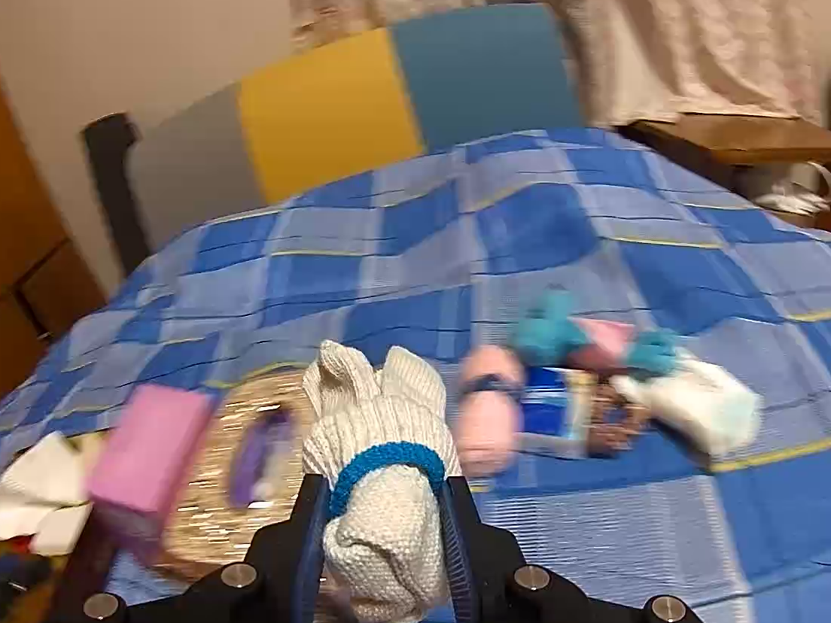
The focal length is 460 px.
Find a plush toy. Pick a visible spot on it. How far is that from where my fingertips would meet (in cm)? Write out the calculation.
Where the fingertips would meet: pixel (387, 491), depth ≈ 12.9 cm
Plush toy: pixel (492, 376), depth ≈ 36.4 cm
Forward = object depth - fingertip depth = 36.4 - 12.9 = 23.5 cm
Right of the fingertips ≈ 8.7 cm
Down from the fingertips ≈ -2.6 cm
Total distance = √(forward² + right² + down²) = √(23.5² + 8.7² + (-2.6)²) = 25.2 cm
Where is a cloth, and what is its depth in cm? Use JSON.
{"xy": [384, 553], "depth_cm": 10.3}
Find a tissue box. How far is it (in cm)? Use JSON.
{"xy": [132, 484], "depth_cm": 25.0}
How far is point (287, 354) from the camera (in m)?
0.521
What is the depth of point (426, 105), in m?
0.895
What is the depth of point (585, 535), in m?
0.275
